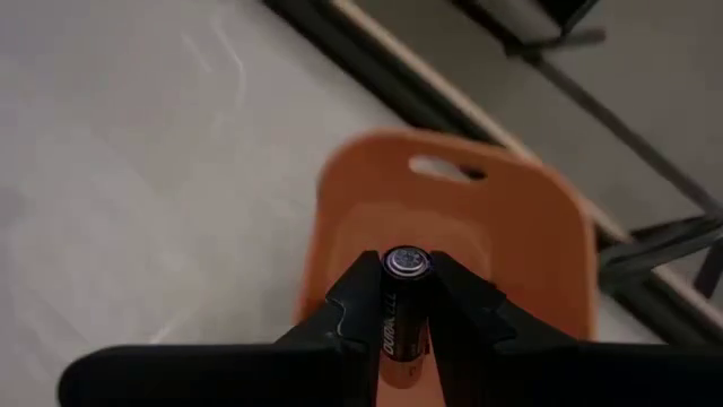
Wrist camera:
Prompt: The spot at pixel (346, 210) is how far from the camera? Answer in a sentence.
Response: The spot at pixel (346, 210) appears at a camera distance of 6.9 inches.

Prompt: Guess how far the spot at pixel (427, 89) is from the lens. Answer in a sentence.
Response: Looking through the camera, the spot at pixel (427, 89) is about 8.0 inches away.

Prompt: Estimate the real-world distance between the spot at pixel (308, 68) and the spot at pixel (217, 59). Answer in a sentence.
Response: The distance from the spot at pixel (308, 68) to the spot at pixel (217, 59) is 1.9 inches.

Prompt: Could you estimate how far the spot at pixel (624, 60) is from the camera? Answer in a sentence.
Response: The estimated depth of the spot at pixel (624, 60) from the camera is 55.1 inches.

